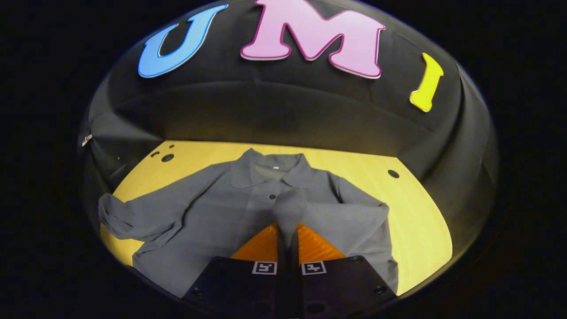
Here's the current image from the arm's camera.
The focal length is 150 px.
Prompt: Please tell me whether the point at 352,93 or the grey shirt at 212,212 is farther from the camera.
Response: The point at 352,93

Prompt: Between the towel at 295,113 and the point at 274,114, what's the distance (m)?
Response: Not in frame

Prompt: Report the depth value at the point at 278,118. In m, please.
Response: 0.410 m

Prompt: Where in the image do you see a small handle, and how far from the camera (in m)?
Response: Not found

